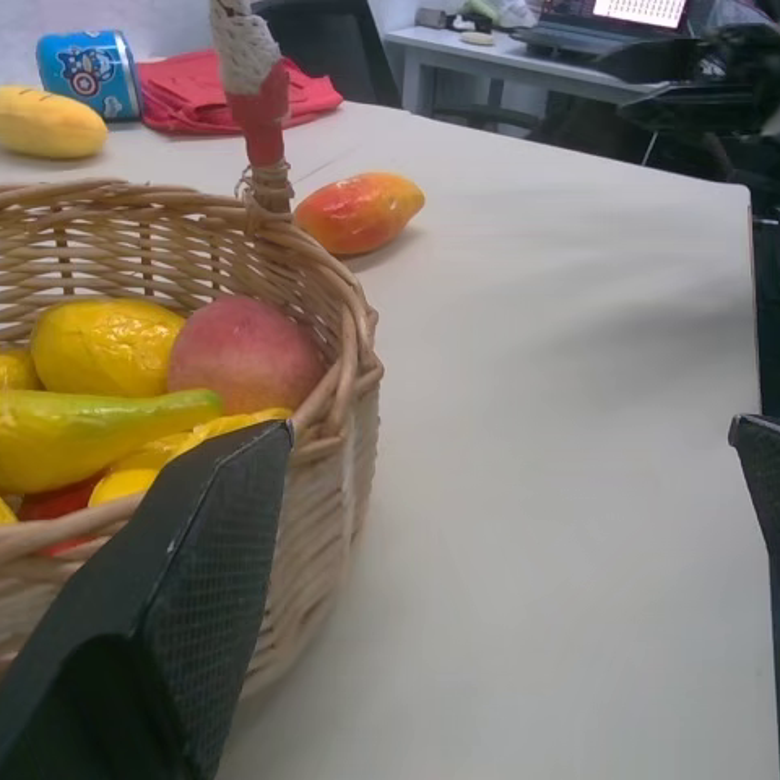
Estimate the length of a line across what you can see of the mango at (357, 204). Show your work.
True size ≈ 5.1 cm
Edge pixels: (349, 179), (372, 249)
Size in the image = √((372 - 349)² + (249 - 179)²) = 74 px
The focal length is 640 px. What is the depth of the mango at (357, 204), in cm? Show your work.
Distance from the camera = focal length · true size / size in the image = 640 · 5.1 / 74 = 44.1 cm
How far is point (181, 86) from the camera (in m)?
0.660
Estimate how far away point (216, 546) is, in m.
0.070
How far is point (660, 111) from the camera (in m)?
0.362
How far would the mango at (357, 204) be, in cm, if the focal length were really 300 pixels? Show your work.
Distance from the camera = focal length · true size / size in the image = 300 · 5.1 / 74 = 20.7 cm
